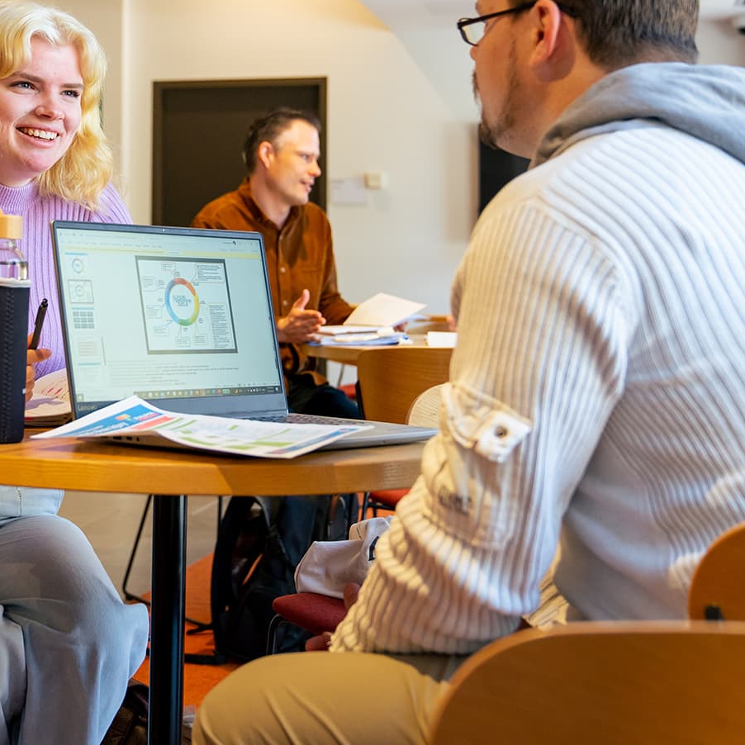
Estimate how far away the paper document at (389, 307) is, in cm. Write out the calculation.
Endpoints: (343, 325), (424, 306)
Real size ≈ 28.4 cm
Size in the image = √((424 - 343)² + (325 - 306)²) = 83 px
Focal length ≈ 1210 px
Depth = focal length × real size / size in the image = 1210 × 28.4 / 83 = 414.0 cm
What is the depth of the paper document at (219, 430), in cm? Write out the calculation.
Endpoints: (35, 437), (363, 428)
Real size ≈ 37.3 cm
Size in the image = √((363 - 35)² + (437 - 428)²) = 328 px
Depth = focal length × real size / size in the image = 1210 × 37.3 / 328 = 137.6 cm
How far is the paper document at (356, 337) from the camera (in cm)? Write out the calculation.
Endpoints: (318, 335), (408, 339)
Real size ≈ 27.6 cm
Size in the image = √((408 - 318)² + (339 - 335)²) = 90 px
Depth = focal length × real size / size in the image = 1210 × 27.6 / 90 = 371.1 cm
